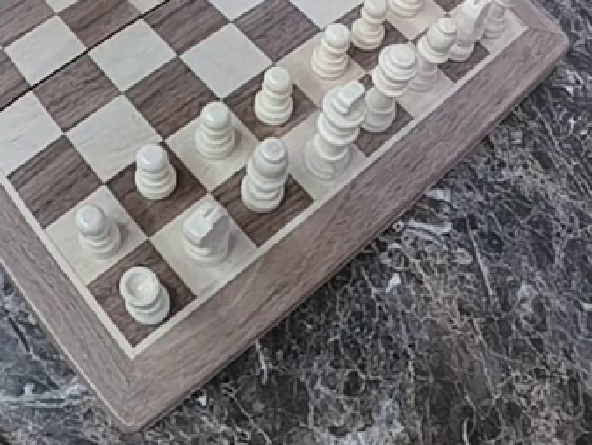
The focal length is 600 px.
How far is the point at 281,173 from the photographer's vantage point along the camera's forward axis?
0.210 metres

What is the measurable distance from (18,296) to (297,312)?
11.5 centimetres

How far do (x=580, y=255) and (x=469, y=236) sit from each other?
6.2cm

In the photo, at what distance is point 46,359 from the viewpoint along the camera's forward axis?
0.758ft

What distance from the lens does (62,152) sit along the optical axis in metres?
0.235

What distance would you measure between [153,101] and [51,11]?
7.3 cm

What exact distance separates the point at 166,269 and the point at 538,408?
0.576ft

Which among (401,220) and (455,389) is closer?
(455,389)

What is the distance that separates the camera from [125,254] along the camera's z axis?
8.88 inches

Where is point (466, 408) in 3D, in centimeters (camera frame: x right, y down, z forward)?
(7.5, 8.1, 24.8)

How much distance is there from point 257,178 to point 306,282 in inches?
1.82

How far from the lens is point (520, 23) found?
0.292 meters

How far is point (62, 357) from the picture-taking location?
233 mm

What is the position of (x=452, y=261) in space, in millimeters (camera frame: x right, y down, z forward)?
(72, 18, 270)

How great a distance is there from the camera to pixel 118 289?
0.221m

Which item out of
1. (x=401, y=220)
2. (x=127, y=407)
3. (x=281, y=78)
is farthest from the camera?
(x=401, y=220)

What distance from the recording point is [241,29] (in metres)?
0.266

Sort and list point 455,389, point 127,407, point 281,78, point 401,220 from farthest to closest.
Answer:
point 401,220
point 455,389
point 281,78
point 127,407

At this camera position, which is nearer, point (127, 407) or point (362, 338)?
point (127, 407)

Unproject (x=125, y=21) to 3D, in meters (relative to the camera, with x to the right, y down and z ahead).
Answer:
(-0.078, -0.092, 0.259)

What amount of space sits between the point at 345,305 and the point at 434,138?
83 millimetres

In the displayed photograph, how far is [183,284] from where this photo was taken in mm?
225

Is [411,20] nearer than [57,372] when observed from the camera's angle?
No
